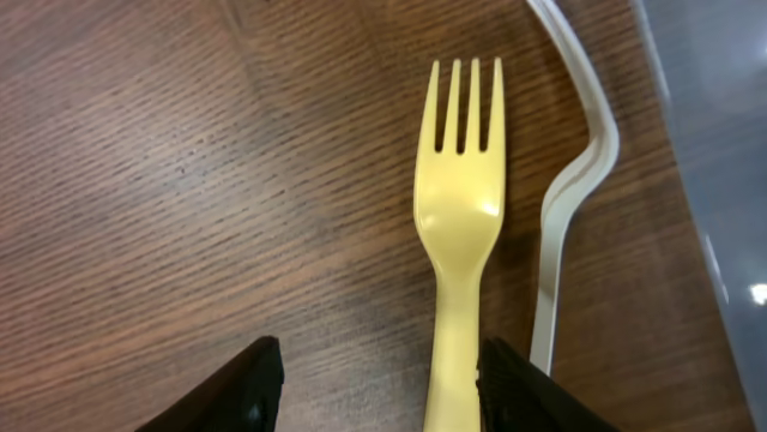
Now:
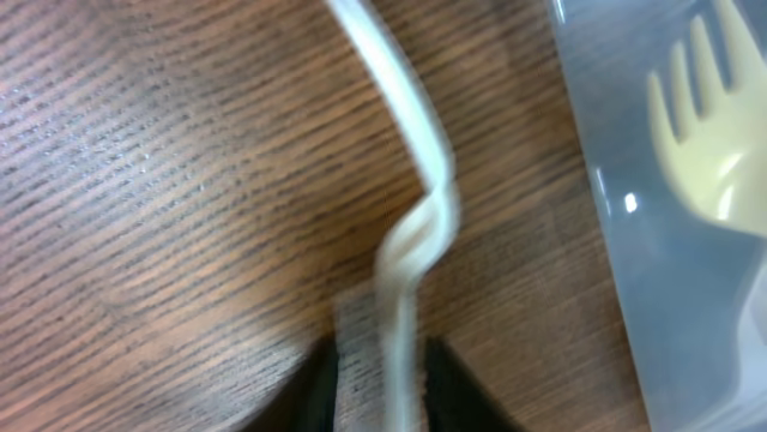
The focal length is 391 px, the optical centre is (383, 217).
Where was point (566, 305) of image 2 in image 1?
[679, 282]
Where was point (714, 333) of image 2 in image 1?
out of view
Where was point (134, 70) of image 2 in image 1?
[378, 55]
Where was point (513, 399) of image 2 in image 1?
[621, 368]
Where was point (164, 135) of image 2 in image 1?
[386, 99]
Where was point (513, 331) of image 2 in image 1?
[627, 299]
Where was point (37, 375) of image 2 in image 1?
[258, 265]
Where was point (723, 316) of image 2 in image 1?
out of view
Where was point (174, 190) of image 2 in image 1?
[383, 138]
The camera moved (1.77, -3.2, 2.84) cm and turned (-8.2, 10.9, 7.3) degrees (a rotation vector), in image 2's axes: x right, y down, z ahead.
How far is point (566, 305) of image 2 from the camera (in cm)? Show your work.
Match in image 1: (679, 282)
Lens distortion: small
Corrected for the turn = (679, 282) rotated by (8.2, -10.9, -7.3) degrees = (576, 192)
Shift in y = 192 - 305 = -113 px
Pixels from centre = 192 - 217 = -25 px
Depth = (focal length * move down - pixels from centre * move ahead) / shift = (391 * (-3.2) - (-25) * 2.84) / (-113) = (-1251.2 - (-71)) / (-113) = -1180.2 / (-113) = 10.4 cm
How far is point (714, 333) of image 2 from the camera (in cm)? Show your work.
Match in image 1: out of view, so can't triangulate
Depth by eye ≈ 11.1 cm
